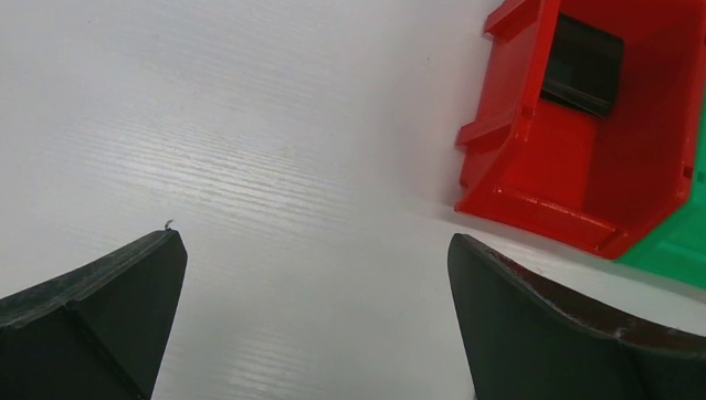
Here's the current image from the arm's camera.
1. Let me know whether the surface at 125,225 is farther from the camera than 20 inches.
No.
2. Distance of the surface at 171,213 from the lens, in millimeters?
286 millimeters.
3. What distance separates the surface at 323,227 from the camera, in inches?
12.2 inches.
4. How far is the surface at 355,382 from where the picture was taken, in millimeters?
308 millimeters.
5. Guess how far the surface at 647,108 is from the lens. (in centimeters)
32.9 centimeters.
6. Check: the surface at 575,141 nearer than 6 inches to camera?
No.
